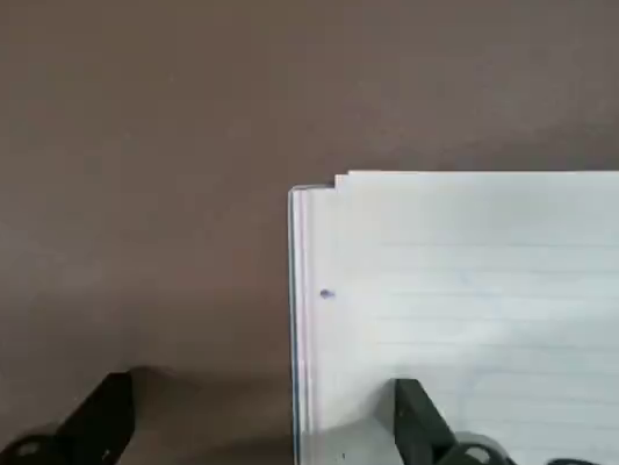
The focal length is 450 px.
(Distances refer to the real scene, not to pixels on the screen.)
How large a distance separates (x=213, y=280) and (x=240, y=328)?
0.060 ft

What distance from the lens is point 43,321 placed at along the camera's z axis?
14.7 cm

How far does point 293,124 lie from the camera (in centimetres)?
14.9

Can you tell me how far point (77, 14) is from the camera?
5.84 inches

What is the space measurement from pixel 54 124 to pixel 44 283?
2.10 inches

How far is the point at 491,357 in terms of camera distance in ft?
0.474

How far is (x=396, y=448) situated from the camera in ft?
0.474

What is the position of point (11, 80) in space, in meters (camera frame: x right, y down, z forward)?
(-0.101, -0.051, 0.147)

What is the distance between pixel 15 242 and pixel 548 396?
0.182 meters

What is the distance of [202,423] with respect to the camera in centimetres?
14.7

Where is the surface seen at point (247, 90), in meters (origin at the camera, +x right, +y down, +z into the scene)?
(-0.020, -0.047, 0.149)

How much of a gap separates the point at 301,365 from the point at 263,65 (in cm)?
9.9

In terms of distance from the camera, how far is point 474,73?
0.493ft

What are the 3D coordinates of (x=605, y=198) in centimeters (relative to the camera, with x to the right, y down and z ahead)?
(9.3, -1.1, 14.5)

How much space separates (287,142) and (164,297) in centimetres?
6.5

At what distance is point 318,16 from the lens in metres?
0.150

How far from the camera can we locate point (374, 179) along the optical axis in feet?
0.475

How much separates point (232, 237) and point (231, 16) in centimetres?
7.4
